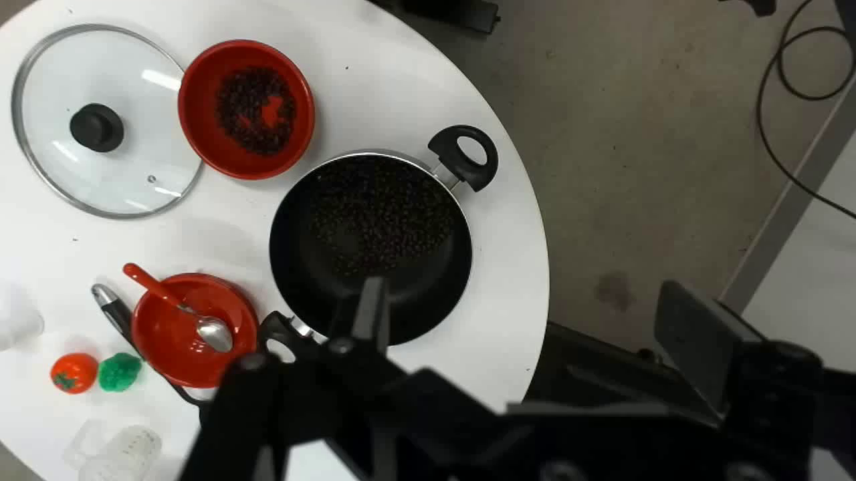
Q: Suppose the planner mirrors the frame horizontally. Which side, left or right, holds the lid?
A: Right.
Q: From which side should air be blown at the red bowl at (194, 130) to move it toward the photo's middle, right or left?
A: Left.
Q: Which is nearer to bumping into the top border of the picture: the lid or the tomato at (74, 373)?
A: The lid.
